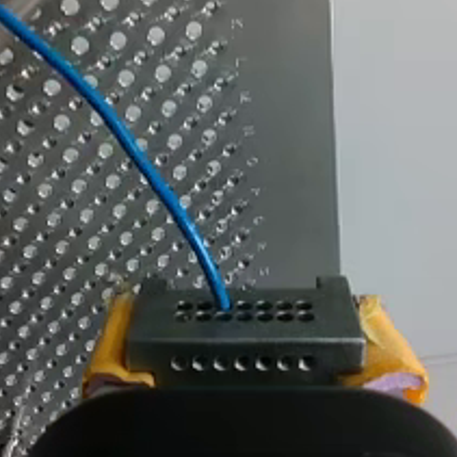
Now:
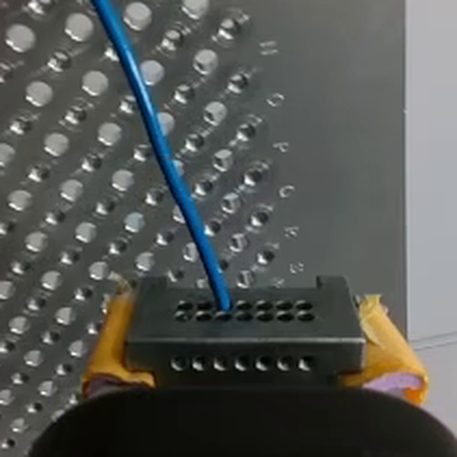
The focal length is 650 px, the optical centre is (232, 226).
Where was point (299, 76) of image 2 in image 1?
[268, 149]
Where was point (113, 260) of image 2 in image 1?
[142, 259]
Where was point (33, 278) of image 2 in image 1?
[89, 267]
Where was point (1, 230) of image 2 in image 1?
[72, 234]
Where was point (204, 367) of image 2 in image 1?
moved
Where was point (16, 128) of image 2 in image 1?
[89, 171]
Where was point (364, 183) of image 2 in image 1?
[310, 218]
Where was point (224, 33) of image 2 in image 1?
[222, 121]
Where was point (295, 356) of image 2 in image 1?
on the gripper
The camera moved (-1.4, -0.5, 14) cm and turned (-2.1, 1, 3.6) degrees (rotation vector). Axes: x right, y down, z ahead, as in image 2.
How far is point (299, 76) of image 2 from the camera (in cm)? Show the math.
In image 1: (268, 149)
Lens distortion: small
Without the rotation = (268, 149) rotated by (2.1, -1, -3.6) degrees = (251, 123)
Shift in x = 251 - 299 = -48 px
Pixels from centre = 251 - 232 = 19 px
Depth = (focal length × move right - pixels from centre × move ahead) / shift = (650 × (-1.4) - 19 × 14) / (-48) = (-910 - 266) / (-48) = -1176 / (-48) = 24.5 cm
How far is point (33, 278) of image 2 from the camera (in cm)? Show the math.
In image 1: (89, 267)
Lens distortion: small
Without the rotation = (89, 267) rotated by (2.1, -1, -3.6) degrees = (79, 253)
Shift in x = 79 - 33 = 46 px
Pixels from centre = 79 - 232 = -153 px
Depth = (focal length × move right - pixels from centre × move ahead) / shift = (650 × (-1.4) - (-153) × 14) / 46 = (-910 - (-2142)) / 46 = 1232 / 46 = 26.8 cm
